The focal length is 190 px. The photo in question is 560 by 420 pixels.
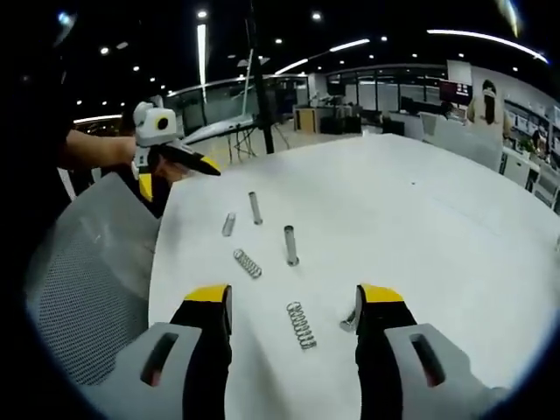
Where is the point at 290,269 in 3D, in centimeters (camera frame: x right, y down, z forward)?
(0.4, 8.1, 23.0)

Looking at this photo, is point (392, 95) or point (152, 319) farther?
point (392, 95)

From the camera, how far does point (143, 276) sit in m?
0.24

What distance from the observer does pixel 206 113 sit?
4680 millimetres

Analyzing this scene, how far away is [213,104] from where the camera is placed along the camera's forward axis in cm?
465.3

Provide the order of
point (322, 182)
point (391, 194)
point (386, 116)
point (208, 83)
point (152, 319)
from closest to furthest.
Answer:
1. point (152, 319)
2. point (391, 194)
3. point (322, 182)
4. point (386, 116)
5. point (208, 83)

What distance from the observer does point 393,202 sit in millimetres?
338

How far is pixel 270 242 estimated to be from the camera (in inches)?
11.06

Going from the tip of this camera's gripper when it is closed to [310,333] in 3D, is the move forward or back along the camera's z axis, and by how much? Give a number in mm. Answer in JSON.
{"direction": "forward", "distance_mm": 26}

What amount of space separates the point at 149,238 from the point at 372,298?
0.41m

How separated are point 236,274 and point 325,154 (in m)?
0.55

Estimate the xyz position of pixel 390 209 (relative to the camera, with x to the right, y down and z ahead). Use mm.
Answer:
(199, 5, 319)

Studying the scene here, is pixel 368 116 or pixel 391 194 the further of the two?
pixel 368 116

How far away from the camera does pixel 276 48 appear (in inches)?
146.42

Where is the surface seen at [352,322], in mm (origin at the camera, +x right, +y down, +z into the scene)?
(67, 118, 155)

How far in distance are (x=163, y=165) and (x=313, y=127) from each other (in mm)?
5321

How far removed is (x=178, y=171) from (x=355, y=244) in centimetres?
34.8

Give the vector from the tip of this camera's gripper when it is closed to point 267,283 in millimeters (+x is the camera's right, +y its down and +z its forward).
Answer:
(-28, 33, 89)

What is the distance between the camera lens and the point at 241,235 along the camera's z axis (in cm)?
30.2

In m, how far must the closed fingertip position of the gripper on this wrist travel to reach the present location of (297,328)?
0.07

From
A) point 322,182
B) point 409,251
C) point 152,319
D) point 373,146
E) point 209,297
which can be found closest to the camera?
point 209,297

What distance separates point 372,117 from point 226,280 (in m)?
5.72

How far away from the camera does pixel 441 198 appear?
32.7 cm

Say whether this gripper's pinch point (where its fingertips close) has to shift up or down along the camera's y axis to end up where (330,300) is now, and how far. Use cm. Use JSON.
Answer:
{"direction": "down", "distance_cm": 4.2}

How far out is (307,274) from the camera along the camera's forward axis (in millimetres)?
221

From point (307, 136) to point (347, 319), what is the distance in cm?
497.4

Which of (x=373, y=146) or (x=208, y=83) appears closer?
(x=373, y=146)
